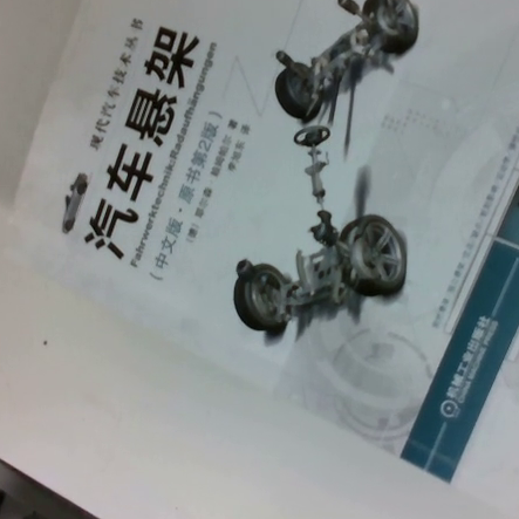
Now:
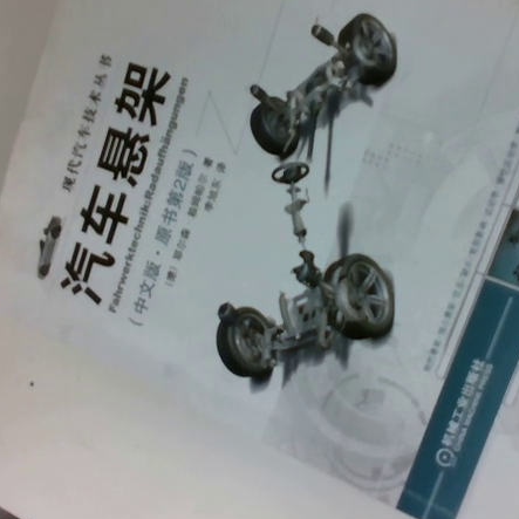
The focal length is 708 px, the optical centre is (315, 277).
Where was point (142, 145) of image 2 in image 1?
[169, 107]
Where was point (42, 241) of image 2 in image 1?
[68, 197]
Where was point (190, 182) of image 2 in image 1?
[214, 143]
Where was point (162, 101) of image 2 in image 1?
[190, 64]
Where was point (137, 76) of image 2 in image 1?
[167, 40]
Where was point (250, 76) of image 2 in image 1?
[276, 43]
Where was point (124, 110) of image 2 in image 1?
[153, 72]
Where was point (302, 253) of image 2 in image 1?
[320, 213]
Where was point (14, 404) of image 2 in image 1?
[28, 362]
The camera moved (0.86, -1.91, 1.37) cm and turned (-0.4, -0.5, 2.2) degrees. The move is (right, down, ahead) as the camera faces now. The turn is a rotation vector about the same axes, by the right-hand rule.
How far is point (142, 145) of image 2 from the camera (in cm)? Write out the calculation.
In image 1: (169, 107)
Lens distortion: small
Corrected for the turn = (169, 107) rotated by (0.4, 0.5, -2.2) degrees = (169, 108)
Disparity in y = 108 - 145 = -37 px
Pixels from centre = 108 - 277 = -169 px
Depth = (focal length · move down - pixels from centre · move ahead) / disparity = (708 · (-1.91) - (-169) · 1.37) / (-37) = (-1352.28 - (-231.53)) / (-37) = -1120.75 / (-37) = 30.3 cm
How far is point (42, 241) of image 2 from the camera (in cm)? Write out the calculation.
In image 1: (68, 197)
Lens distortion: small
Corrected for the turn = (68, 197) rotated by (0.4, 0.5, -2.2) degrees = (72, 202)
Disparity in y = 202 - 241 = -39 px
Pixels from centre = 202 - 277 = -75 px
Depth = (focal length · move down - pixels from centre · move ahead) / disparity = (708 · (-1.91) - (-75) · 1.37) / (-39) = (-1352.28 - (-102.75)) / (-39) = -1249.53 / (-39) = 32.0 cm
